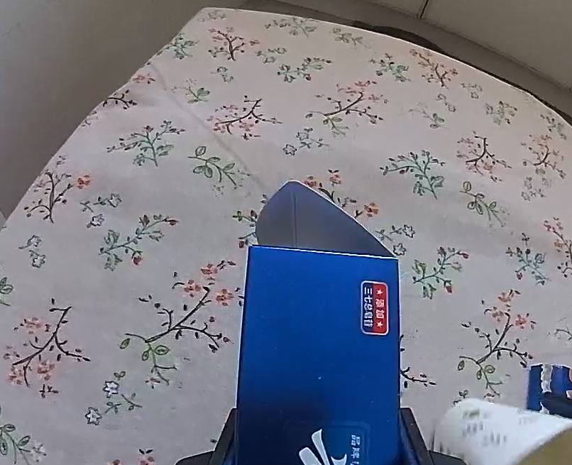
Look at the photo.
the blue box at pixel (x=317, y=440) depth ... 4 in
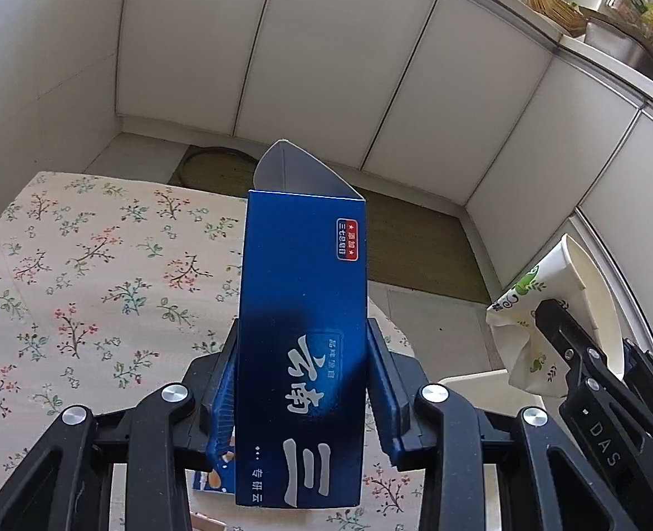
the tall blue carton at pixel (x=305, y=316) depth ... 4 in
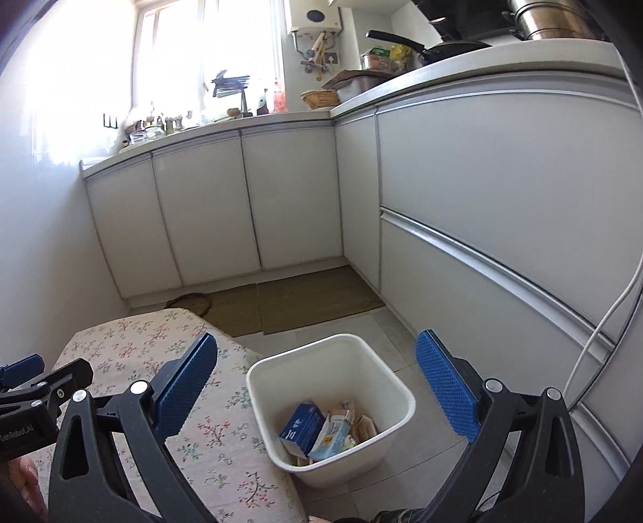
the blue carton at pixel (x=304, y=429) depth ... 16 in
